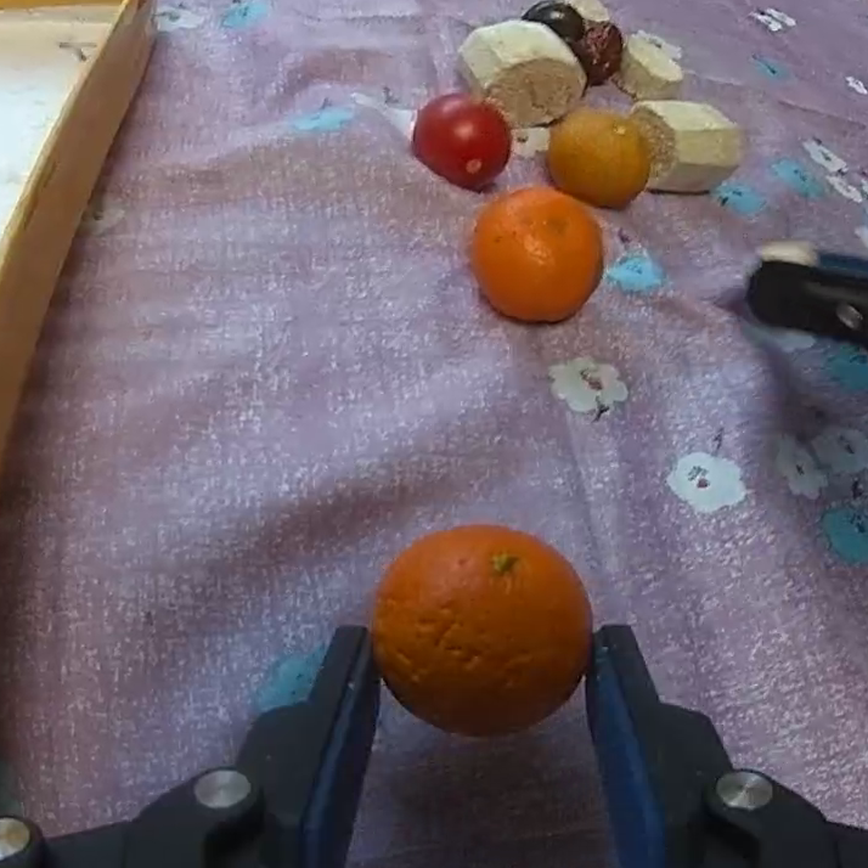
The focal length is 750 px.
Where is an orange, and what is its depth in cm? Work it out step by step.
Pixel: (479, 638)
Edge pixels: (372, 630), (591, 630)
Size in pixels = 591 - 372 = 219 px
Actual size ≈ 3.3 cm
Distance from the camera = focal length · actual size / size in pixels = 750 · 3.3 / 219 = 11.3 cm
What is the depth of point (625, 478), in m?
0.18
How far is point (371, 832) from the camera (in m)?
0.12
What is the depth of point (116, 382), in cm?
15.4
